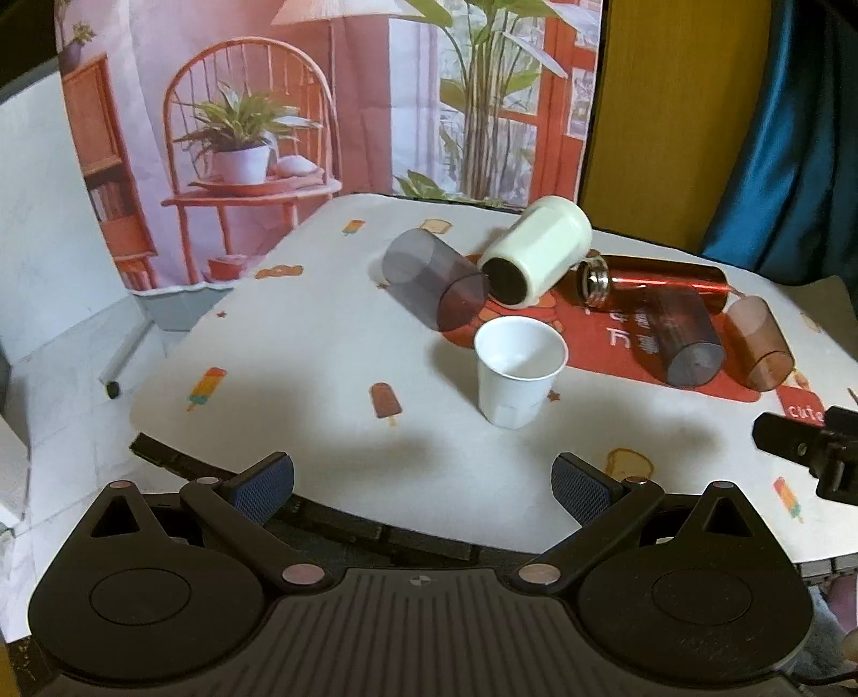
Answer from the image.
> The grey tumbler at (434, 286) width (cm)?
I'd estimate 7.6 centimetres.
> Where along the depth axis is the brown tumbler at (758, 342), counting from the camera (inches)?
About 12.4 inches from the camera.
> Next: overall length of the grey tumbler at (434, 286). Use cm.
Roughly 11.3 centimetres at its longest.
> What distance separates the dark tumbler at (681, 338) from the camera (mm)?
313 millimetres from the camera.
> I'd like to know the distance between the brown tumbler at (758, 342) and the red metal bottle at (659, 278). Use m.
approx 0.137 metres
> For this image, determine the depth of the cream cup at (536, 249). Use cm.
Somewhere near 37.7 centimetres.
